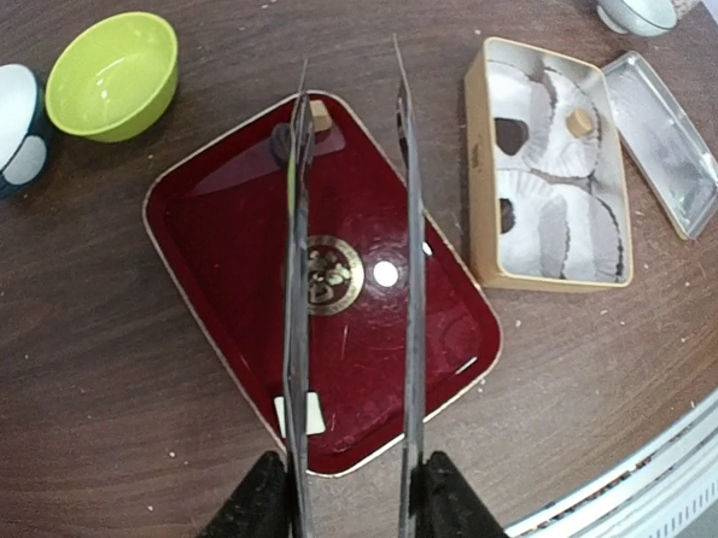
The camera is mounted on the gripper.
With the gripper as reference, the red tray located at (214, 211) sits to the left.
Projected onto the approach axis, the distance from the fingertips to the red tray comes to 206 mm.
